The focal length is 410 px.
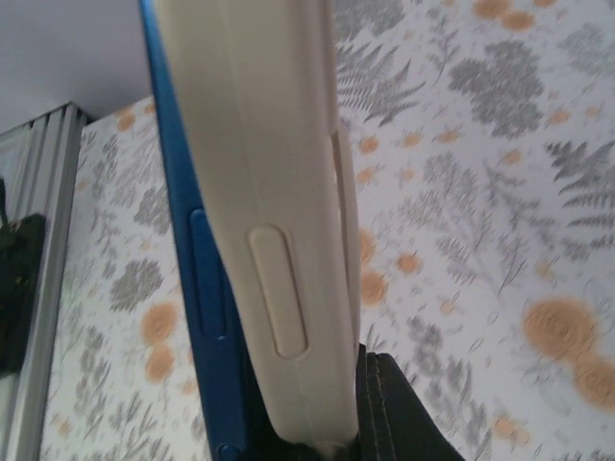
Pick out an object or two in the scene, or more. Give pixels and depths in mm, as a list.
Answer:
- cream case [267,192]: 39 mm
- blue phone [209,288]: 48 mm

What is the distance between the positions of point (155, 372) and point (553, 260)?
0.34 m

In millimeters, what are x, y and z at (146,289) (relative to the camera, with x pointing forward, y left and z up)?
(426, 160, -59)

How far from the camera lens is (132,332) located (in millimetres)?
406

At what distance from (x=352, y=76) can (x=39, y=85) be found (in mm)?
465

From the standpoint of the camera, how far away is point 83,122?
0.67 metres

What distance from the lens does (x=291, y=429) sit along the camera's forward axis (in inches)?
2.46

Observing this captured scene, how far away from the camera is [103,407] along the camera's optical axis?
37.8 centimetres

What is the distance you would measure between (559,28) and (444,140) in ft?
0.58

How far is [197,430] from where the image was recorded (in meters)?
0.34

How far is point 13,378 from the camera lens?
42.7cm

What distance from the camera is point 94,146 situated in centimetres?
58.5

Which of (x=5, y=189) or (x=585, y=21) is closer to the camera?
(x=585, y=21)

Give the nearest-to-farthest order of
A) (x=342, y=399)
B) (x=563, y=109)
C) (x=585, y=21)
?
(x=342, y=399) → (x=563, y=109) → (x=585, y=21)

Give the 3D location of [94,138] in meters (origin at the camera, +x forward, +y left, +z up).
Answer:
(0.594, 0.293, 0.127)

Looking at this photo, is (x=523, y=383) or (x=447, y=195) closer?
(x=523, y=383)

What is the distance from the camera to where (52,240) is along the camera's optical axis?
0.50 m

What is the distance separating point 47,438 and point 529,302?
427 millimetres
